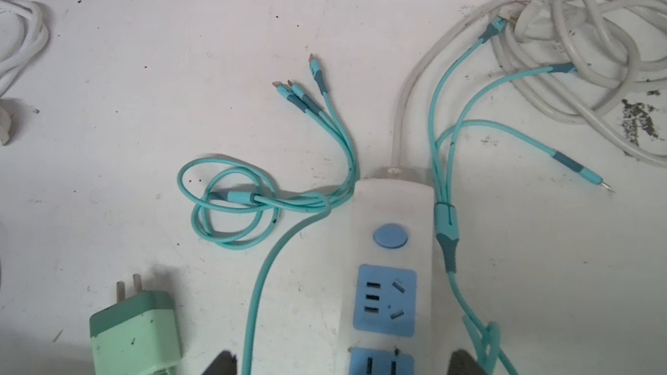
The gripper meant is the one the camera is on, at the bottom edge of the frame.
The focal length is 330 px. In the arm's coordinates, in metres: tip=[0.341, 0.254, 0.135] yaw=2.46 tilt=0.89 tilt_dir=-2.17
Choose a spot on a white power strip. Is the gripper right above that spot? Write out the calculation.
White power strip: at (388, 214)
Spot straight below the gripper: (357, 350)
Offset right in the image ~ 0.022 m
Offset up in the image ~ 0.072 m
Image right, in the arm's axes = (cos(yaw), sin(yaw)) = (cos(2.46), sin(2.46)) = (-0.777, 0.630)
Image up, in the arm's axes = (-sin(yaw), cos(yaw)) = (-0.630, -0.777)
Move = offset right * image right + offset up * image up = 0.022 * (-0.777, 0.630) + 0.072 * (-0.630, -0.777) = (-0.062, -0.042) m
New position = tip + move = (0.341, 0.254) + (-0.062, -0.042) = (0.279, 0.212) m
Distance to move = sqrt((-0.062)**2 + (-0.042)**2) = 0.075 m
Lined up (within 0.02 m)? 0.075 >= 0.02, so no
